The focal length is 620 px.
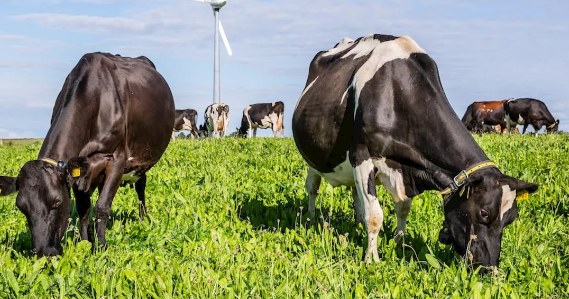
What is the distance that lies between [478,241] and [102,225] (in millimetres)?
4063

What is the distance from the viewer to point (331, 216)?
27.5 ft

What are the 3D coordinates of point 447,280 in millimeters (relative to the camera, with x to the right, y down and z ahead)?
(1433, 1156, 5512)

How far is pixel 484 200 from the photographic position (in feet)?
18.7

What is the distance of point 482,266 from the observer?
5.72 m

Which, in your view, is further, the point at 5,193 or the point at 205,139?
the point at 205,139

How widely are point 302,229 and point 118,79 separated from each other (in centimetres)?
293

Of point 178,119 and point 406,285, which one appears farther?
point 178,119

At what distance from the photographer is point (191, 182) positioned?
10.5 m

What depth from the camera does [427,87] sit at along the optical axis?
6.32 metres

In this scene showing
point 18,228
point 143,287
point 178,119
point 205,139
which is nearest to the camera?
point 143,287

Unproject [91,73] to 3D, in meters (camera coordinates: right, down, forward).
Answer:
(-2.30, -0.90, 7.39)

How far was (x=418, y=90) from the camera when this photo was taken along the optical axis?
6.30 m

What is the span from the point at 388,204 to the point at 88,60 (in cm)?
438

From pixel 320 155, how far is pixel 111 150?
2.47 metres

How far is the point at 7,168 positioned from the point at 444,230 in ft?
35.5

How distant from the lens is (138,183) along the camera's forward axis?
9047 millimetres

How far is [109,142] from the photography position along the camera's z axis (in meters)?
7.25

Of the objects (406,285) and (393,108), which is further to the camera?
(393,108)

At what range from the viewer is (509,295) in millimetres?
5177

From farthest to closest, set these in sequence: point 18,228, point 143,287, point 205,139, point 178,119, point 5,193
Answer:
point 178,119, point 205,139, point 18,228, point 5,193, point 143,287

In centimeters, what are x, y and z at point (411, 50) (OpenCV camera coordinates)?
(136, -106, 671)

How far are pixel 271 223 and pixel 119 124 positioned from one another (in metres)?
2.21
